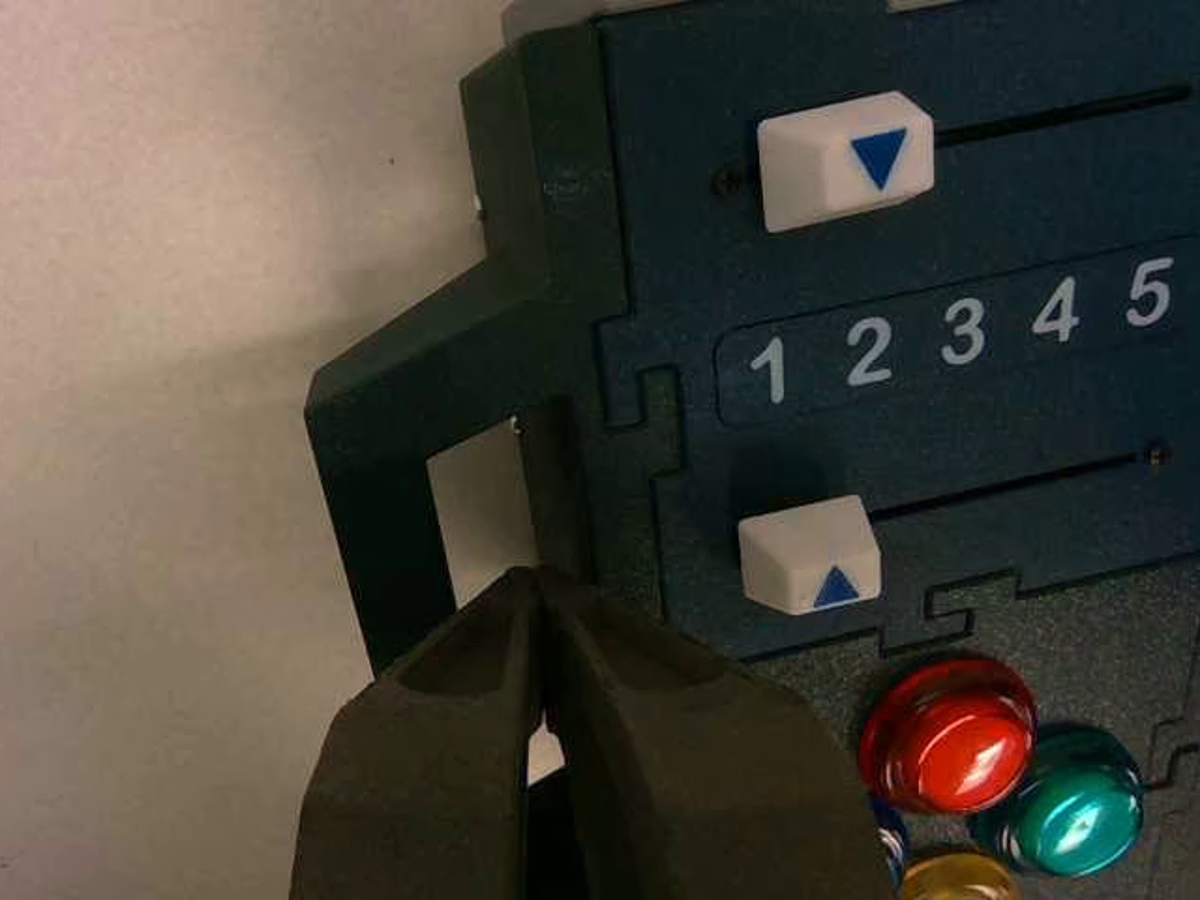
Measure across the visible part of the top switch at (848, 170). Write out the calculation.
Physical span ≈ 1.3 cm
Edge pixels: (834, 106), (858, 212)
Span in pixels = √((858 - 834)² + (212 - 106)²) = 109 px
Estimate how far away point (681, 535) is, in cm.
11.9
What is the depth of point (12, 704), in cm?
15.9
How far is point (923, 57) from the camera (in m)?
0.097
